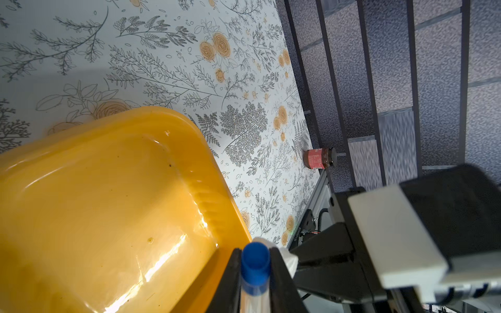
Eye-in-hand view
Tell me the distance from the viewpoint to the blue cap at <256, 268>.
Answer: 81 millimeters.
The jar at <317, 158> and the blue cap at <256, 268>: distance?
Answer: 466 millimeters.
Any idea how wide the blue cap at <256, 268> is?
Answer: 13 millimeters.
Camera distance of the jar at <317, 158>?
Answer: 507 millimeters.
